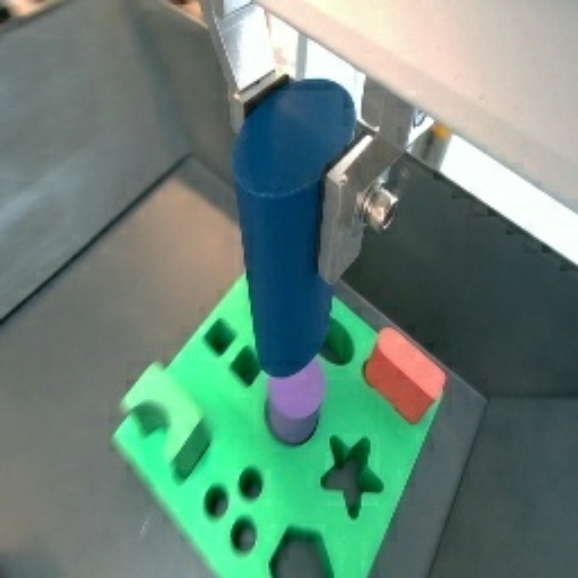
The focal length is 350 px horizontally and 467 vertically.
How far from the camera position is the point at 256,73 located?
0.13m

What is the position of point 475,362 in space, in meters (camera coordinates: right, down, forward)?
(0.221, 0.063, 0.401)

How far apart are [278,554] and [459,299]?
0.893 ft

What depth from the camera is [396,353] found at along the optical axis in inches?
12.45

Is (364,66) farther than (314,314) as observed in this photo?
No

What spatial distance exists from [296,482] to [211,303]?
0.670 feet

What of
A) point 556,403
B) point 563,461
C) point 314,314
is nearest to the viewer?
point 314,314

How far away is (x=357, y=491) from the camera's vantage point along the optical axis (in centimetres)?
35.2

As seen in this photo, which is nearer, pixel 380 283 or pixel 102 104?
pixel 380 283

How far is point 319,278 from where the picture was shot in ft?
0.45

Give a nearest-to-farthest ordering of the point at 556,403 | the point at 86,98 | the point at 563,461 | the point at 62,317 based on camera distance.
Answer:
the point at 563,461, the point at 556,403, the point at 62,317, the point at 86,98

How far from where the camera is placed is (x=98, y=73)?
0.48 metres

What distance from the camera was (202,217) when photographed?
1.668 ft

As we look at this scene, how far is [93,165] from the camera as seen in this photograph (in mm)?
481

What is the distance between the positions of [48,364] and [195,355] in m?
0.19

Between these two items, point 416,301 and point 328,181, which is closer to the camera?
point 328,181

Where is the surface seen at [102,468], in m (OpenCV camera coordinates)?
(-0.184, 0.138, 0.358)

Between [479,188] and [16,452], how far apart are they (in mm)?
547

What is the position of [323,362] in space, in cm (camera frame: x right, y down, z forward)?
(4.3, 5.7, 36.6)

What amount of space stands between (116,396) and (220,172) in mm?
280

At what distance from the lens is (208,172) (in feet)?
1.80

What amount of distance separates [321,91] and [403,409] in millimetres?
274

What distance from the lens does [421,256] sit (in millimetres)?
393
